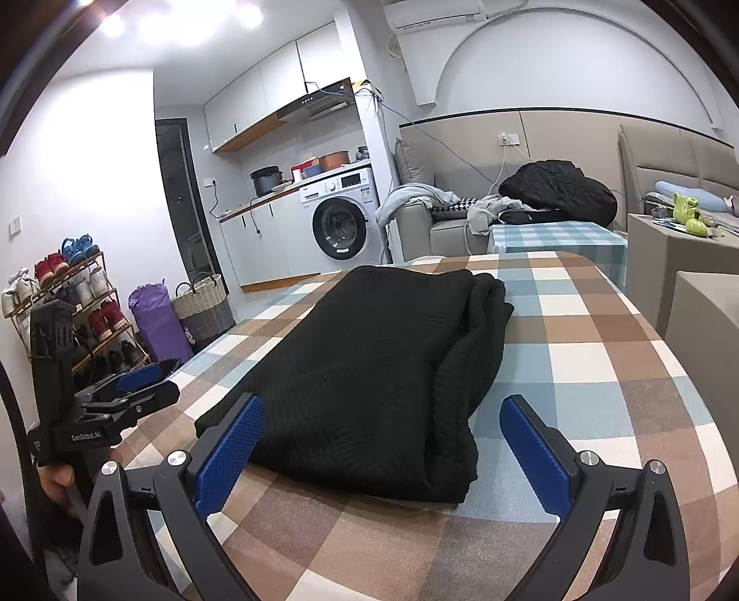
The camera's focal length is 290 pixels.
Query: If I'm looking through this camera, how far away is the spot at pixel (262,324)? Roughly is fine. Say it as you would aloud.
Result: five hundred twenty-two millimetres
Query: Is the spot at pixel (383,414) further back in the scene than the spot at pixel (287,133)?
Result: nope
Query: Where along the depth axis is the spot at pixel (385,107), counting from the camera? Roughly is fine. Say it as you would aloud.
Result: one thousand eight hundred seventeen millimetres
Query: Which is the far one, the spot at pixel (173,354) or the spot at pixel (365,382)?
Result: the spot at pixel (173,354)
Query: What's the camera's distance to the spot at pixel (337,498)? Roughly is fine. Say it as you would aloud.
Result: one hundred sixty-six millimetres
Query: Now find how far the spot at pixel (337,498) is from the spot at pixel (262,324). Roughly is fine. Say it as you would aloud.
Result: four hundred twenty-six millimetres
